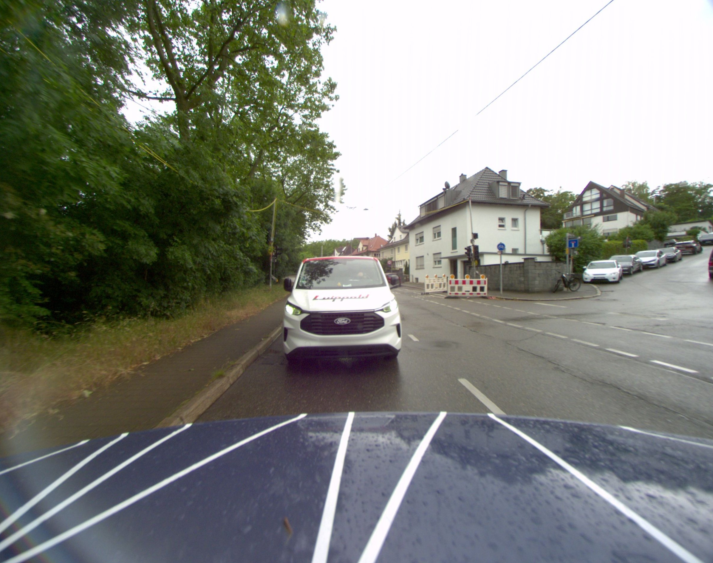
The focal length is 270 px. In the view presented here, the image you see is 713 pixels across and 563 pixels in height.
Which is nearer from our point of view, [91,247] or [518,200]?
[91,247]

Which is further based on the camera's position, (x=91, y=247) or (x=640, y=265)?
(x=640, y=265)

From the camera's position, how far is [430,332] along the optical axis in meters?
7.44

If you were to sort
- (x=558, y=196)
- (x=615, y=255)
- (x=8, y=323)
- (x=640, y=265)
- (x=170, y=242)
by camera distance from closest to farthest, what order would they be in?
(x=8, y=323)
(x=170, y=242)
(x=640, y=265)
(x=615, y=255)
(x=558, y=196)

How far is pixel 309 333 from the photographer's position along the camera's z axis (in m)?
3.92

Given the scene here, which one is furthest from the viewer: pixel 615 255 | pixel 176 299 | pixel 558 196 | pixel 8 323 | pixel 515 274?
pixel 558 196

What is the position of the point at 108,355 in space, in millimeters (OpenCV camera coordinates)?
(-3396, 1010, 3667)

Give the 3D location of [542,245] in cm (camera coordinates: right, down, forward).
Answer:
(1774, -341, 2630)

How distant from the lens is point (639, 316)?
29.3 ft

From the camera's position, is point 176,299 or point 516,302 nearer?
point 176,299

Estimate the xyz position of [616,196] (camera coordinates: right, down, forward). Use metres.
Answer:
(46.66, -15.20, 49.44)

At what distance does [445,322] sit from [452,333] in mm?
1759

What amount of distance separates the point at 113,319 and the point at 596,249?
1145 inches

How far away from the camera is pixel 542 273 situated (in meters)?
15.0

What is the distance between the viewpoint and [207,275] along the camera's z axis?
8.81 m

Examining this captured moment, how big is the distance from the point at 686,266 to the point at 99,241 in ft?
126

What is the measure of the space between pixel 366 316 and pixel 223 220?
15.1ft

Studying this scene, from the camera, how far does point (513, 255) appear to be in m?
21.7

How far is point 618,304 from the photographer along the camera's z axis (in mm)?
11332

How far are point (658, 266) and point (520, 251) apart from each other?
1103 centimetres

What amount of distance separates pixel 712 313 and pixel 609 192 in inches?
2239

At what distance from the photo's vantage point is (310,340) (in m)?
3.89

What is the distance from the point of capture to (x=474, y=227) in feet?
80.9
